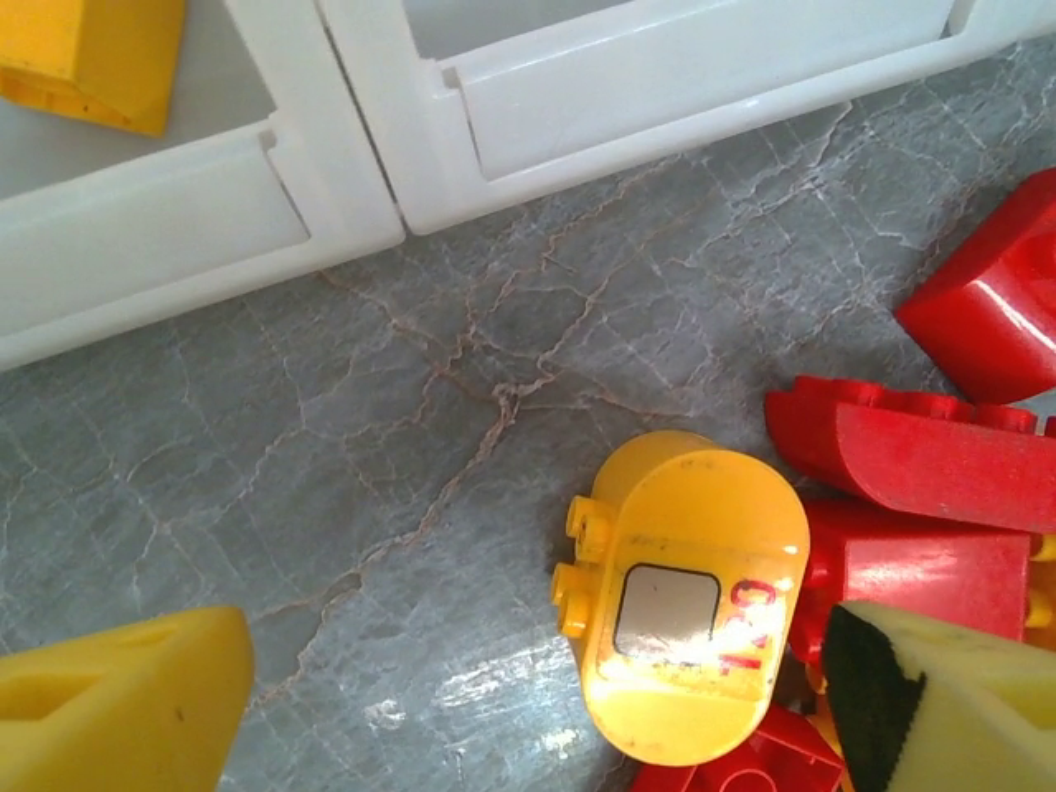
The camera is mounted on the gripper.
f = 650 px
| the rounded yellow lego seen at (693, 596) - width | 0.05 m. |
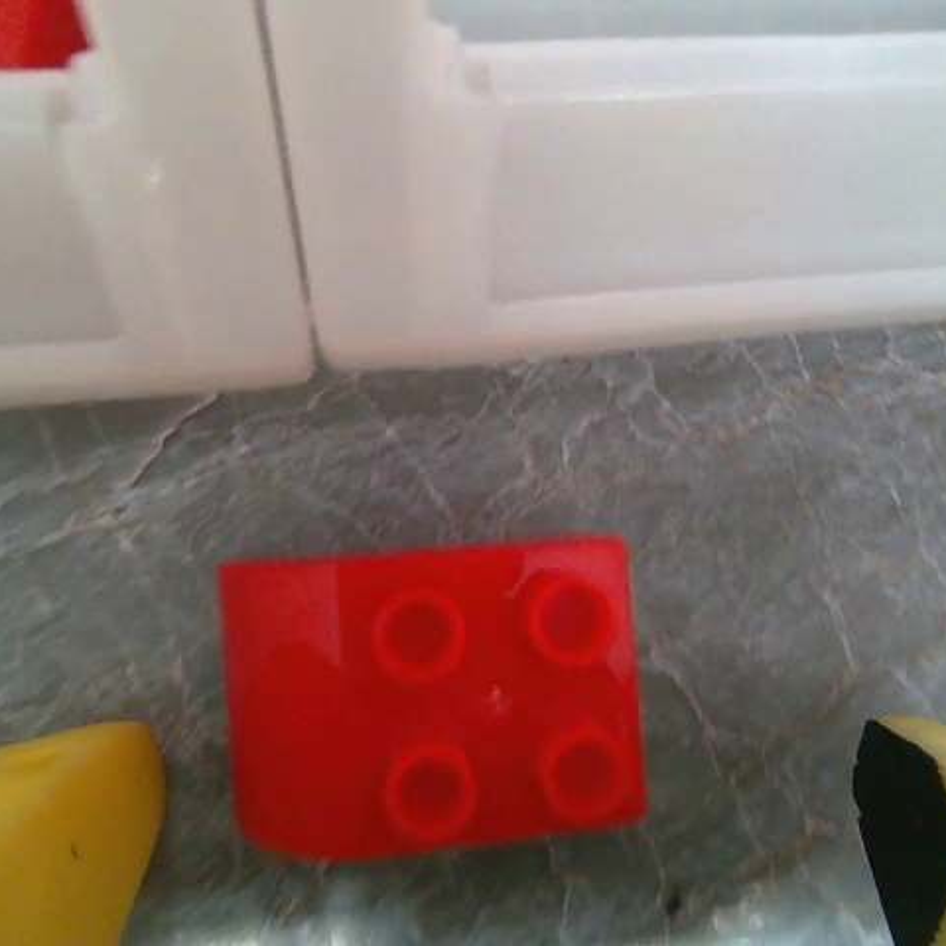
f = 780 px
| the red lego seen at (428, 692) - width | 0.03 m. |
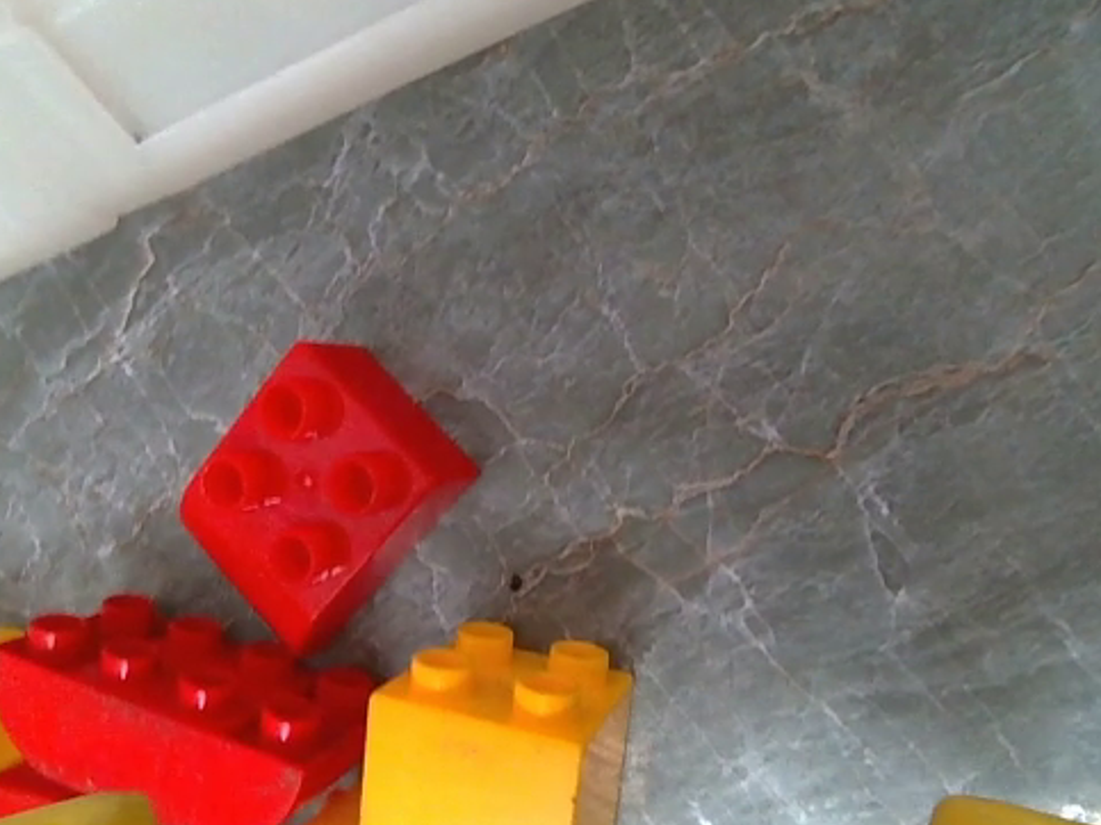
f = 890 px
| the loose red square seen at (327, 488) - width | 0.04 m. |
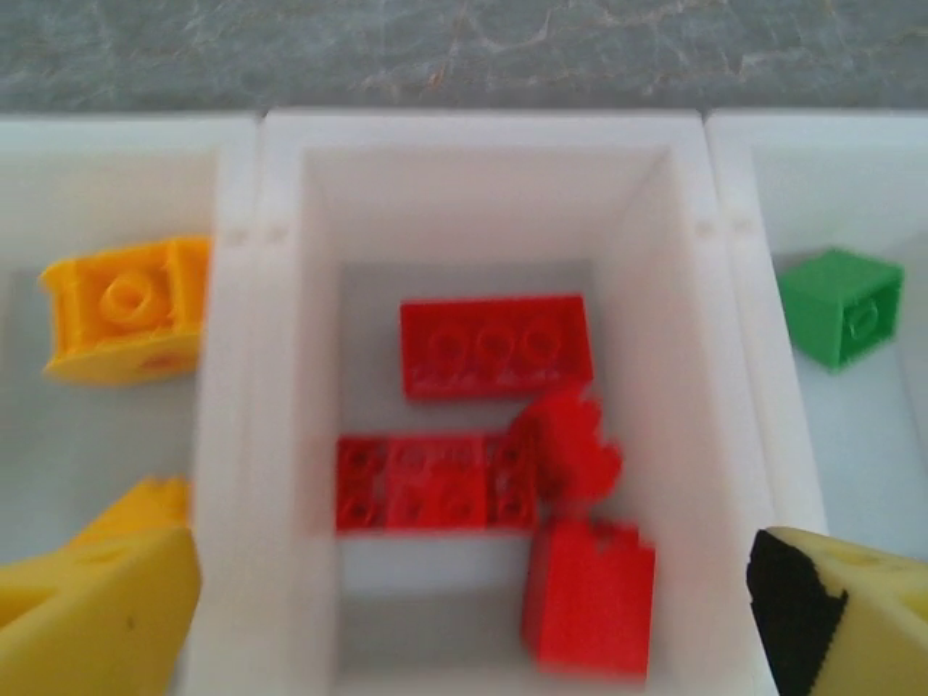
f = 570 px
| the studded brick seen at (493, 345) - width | 0.03 m. |
